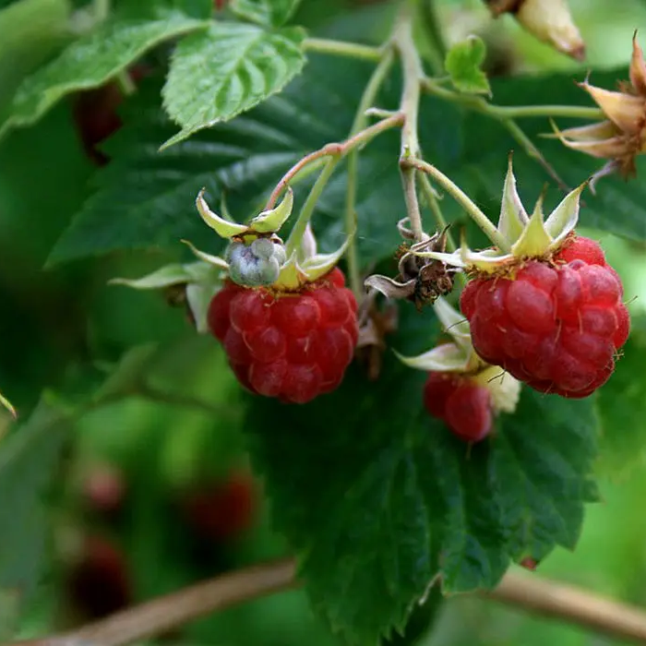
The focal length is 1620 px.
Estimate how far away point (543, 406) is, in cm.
20.4
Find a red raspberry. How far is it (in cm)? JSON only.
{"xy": [552, 319], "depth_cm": 17.3}
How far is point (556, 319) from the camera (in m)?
0.174
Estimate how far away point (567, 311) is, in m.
0.174
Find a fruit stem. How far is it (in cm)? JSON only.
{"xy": [352, 167], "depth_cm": 19.3}
